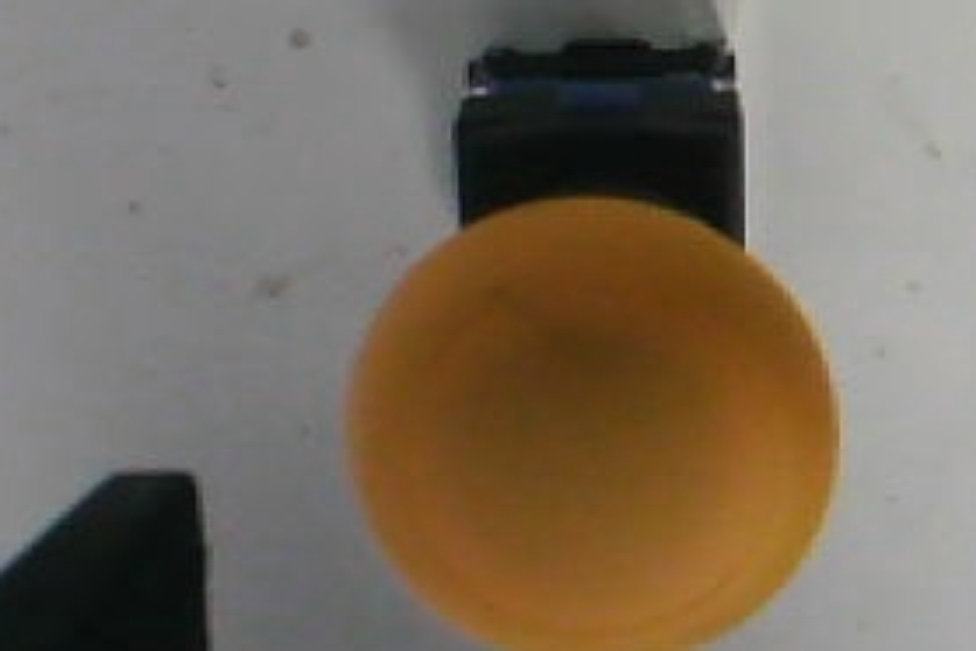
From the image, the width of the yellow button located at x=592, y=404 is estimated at thirty-seven millimetres.
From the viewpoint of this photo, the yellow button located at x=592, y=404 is one hundred thirty millimetres away.
